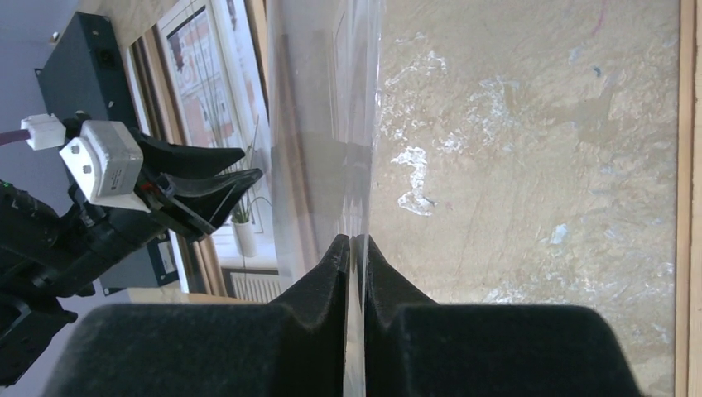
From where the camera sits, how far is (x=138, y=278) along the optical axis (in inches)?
23.85

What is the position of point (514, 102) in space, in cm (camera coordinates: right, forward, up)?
(10.9, 24.9, 7.1)

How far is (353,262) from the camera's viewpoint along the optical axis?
4.79 inches

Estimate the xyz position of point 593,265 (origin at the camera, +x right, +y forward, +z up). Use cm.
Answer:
(15.9, 24.1, -4.1)

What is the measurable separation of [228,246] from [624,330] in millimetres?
436

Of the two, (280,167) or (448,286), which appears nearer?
(448,286)

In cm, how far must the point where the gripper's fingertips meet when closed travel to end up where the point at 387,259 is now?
19.7

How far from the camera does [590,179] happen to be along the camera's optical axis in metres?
0.232

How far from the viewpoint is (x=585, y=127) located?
0.746ft

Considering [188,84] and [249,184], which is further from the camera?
[188,84]

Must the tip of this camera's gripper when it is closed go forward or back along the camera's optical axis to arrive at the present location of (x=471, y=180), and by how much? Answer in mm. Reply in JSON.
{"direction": "forward", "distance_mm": 129}

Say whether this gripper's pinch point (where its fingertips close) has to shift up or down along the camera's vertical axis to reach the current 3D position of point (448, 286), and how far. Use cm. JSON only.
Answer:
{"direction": "down", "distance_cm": 5.5}

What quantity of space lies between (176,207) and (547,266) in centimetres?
30.8

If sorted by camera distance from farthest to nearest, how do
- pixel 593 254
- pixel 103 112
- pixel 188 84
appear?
pixel 103 112 → pixel 188 84 → pixel 593 254

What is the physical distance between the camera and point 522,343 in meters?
0.032

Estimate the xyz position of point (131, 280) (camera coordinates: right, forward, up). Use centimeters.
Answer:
(-39.8, 62.7, -13.4)

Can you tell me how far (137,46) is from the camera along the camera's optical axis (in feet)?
1.733

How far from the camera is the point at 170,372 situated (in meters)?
0.031

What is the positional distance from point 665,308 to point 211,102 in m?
0.481

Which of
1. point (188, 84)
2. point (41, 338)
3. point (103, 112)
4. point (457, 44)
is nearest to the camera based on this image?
point (457, 44)

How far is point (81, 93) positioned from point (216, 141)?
317mm

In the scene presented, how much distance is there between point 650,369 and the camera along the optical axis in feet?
0.764

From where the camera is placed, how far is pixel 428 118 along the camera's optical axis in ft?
0.949

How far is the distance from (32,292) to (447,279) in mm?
344

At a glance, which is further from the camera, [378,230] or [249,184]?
[249,184]

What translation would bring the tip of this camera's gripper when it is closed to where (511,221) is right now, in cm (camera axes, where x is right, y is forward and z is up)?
(11.6, 11.7, 0.3)

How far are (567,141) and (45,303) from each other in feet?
1.393
